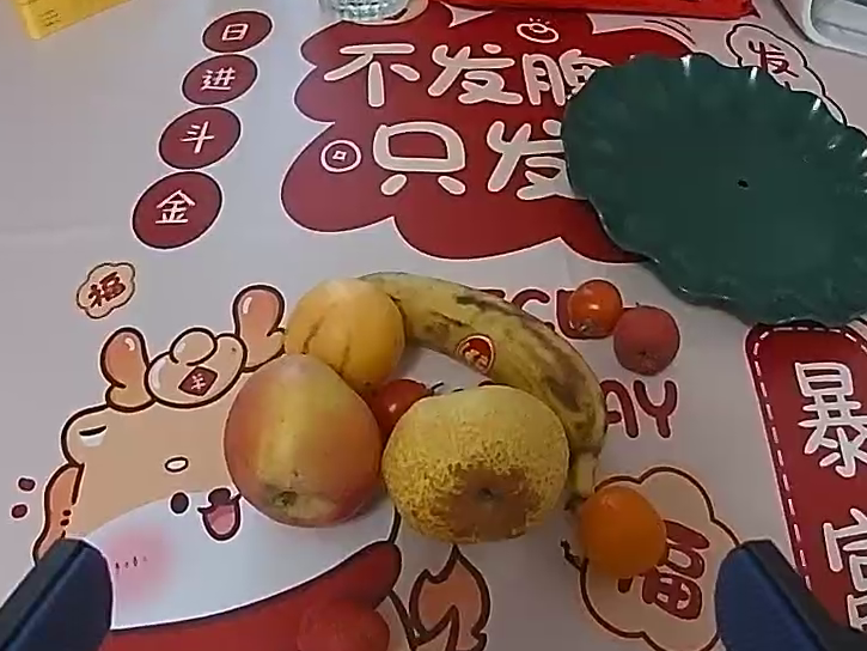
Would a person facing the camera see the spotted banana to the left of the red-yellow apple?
Yes.
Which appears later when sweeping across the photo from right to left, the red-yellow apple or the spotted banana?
The red-yellow apple.
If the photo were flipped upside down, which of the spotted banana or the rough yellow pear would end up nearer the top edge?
The rough yellow pear.
